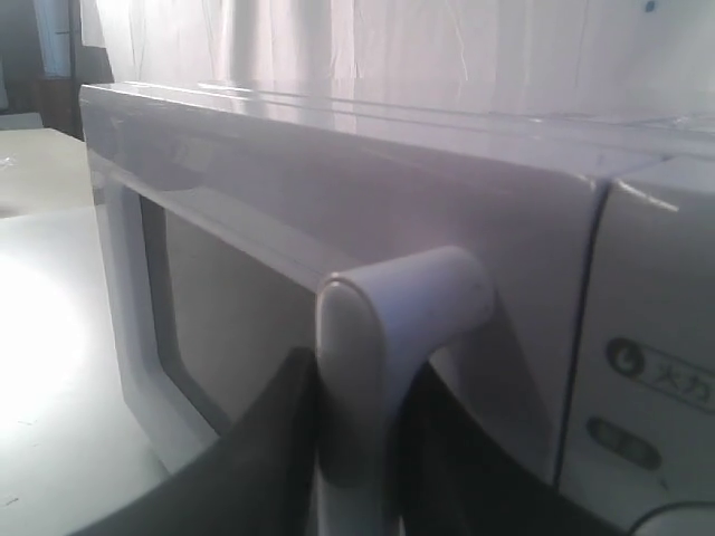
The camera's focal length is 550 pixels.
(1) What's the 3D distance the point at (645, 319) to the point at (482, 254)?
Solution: The distance is about 33 mm.
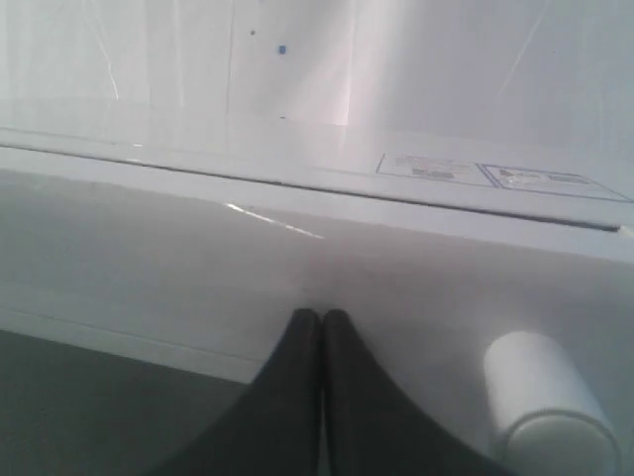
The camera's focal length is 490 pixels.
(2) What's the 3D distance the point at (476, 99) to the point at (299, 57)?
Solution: The distance is about 207 mm.
